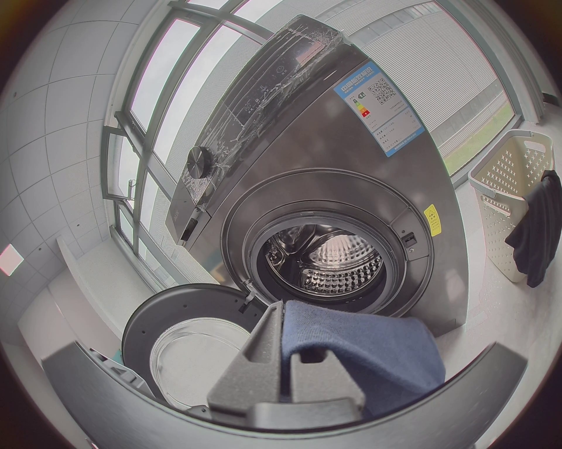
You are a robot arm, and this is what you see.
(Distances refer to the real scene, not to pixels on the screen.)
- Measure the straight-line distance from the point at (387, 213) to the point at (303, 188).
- 5.2 inches.
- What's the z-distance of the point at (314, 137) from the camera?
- 7.2 inches.
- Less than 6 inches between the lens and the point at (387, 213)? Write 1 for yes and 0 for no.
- 0
